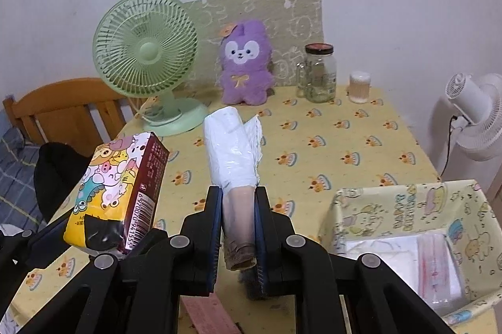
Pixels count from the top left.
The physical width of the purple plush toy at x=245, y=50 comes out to 12.1 centimeters.
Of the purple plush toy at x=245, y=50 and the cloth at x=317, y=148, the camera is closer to the cloth.
